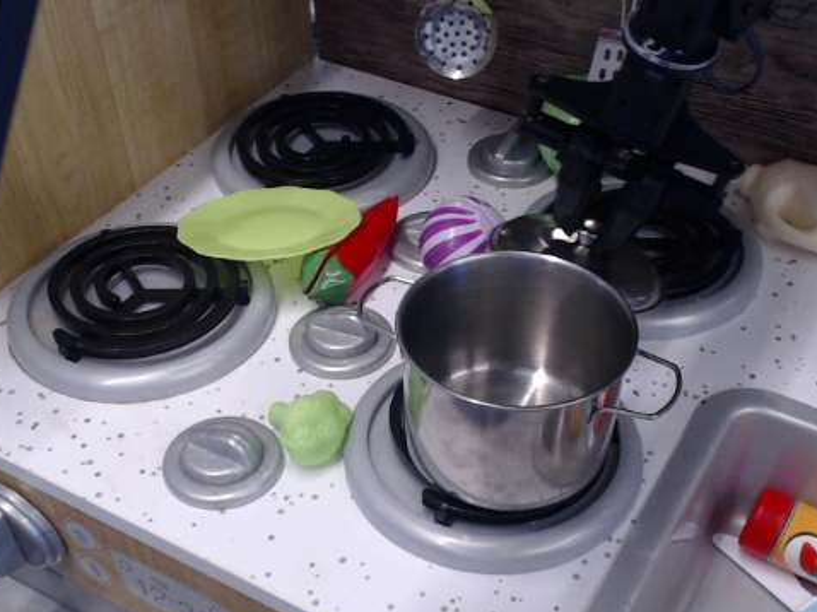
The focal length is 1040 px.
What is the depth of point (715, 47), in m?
0.428
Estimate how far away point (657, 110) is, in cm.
44.4
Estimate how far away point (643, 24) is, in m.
0.422
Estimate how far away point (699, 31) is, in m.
0.408
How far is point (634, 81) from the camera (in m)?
0.439
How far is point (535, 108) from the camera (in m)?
0.483
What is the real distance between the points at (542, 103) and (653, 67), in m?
0.070
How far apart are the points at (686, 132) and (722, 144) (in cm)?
1.7
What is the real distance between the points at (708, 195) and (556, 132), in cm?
7.6
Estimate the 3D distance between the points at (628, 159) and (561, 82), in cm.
4.6
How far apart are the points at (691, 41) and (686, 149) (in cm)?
5.7
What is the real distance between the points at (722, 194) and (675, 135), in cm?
3.5
